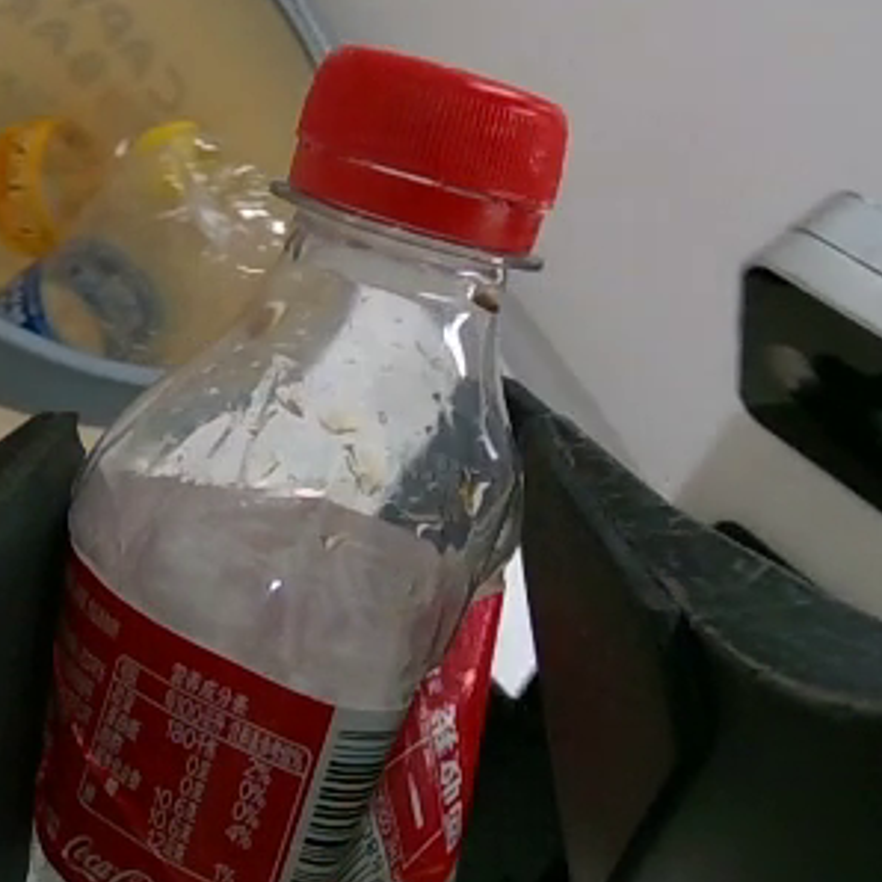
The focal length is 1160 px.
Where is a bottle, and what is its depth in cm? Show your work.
Position in the image: (294, 528)
Edges: (72, 508), (500, 564)
Apparent span = √((500 - 72)² + (564 - 508)²) = 432 px
Physical span ≈ 4.6 cm
Depth = focal length · physical span / apparent span = 1160 · 4.6 / 432 = 12.4 cm
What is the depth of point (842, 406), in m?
0.185
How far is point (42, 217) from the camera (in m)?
0.468
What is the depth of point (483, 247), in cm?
12.6
